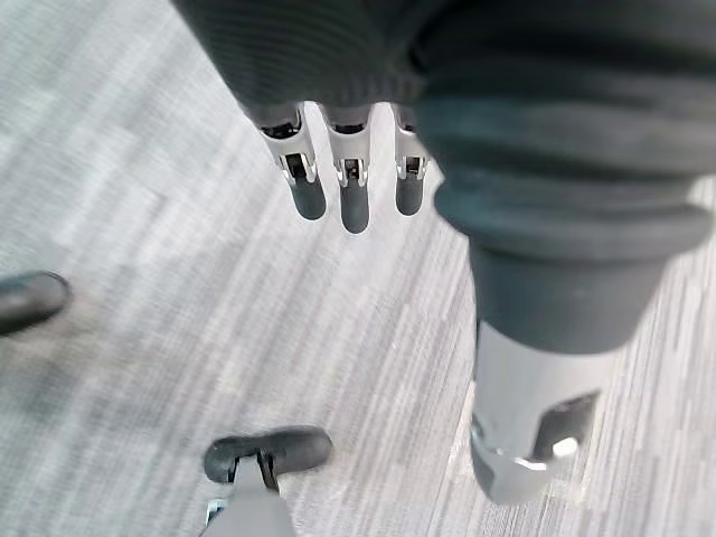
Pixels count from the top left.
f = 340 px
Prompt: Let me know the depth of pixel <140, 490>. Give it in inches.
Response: 18 inches

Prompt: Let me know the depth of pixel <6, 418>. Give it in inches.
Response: 17 inches

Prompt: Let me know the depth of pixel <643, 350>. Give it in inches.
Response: 39 inches

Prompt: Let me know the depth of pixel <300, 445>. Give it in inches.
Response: 20 inches

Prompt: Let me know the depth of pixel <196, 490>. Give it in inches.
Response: 19 inches

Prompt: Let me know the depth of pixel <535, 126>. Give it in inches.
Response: 2 inches

